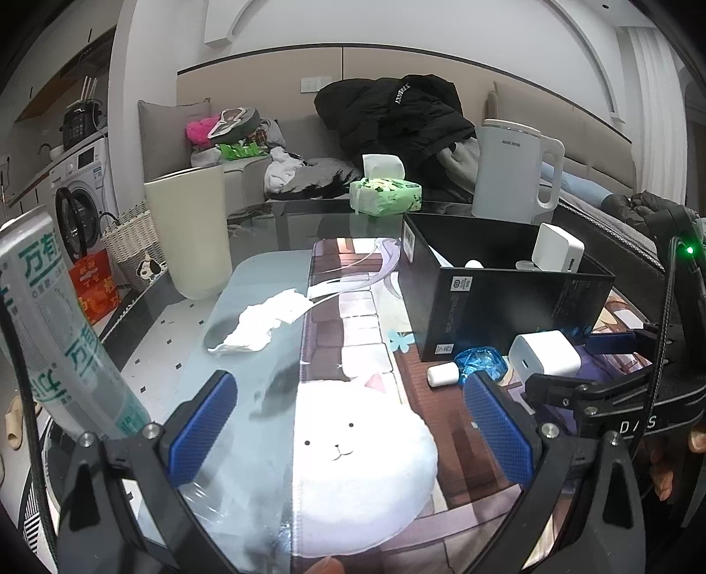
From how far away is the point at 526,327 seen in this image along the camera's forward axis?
6.66 inches

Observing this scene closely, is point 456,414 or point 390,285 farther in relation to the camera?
point 390,285

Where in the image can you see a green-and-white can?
[58, 336]

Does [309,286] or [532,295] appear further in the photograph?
[309,286]

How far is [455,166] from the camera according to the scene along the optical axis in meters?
0.90

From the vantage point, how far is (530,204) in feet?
1.50

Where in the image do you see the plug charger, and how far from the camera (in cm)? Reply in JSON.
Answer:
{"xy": [545, 360], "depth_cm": 14.0}

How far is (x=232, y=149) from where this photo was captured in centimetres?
103.8

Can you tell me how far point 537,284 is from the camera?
0.491ft

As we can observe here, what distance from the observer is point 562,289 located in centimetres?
15.2

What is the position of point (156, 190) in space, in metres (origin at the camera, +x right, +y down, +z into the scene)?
(-0.169, -0.089, 0.178)

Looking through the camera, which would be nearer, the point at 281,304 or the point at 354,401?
the point at 354,401

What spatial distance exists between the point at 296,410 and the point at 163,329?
16.2 cm

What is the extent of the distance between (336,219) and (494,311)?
1.235 ft

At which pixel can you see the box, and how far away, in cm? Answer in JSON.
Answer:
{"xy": [499, 300], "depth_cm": 15.6}

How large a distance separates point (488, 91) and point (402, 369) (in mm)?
1827

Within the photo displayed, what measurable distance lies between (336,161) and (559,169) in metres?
0.95

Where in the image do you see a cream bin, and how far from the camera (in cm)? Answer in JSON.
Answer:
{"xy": [190, 234], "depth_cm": 21.5}

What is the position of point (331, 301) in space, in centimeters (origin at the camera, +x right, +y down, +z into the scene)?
(-1.8, 0.7, 24.9)

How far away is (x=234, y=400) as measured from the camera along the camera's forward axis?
10.3 cm

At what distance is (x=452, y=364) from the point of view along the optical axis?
16.1 centimetres

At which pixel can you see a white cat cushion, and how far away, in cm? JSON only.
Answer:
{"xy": [353, 464], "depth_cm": 12.0}

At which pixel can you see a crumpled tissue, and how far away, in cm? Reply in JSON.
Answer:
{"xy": [265, 322], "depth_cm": 21.3}
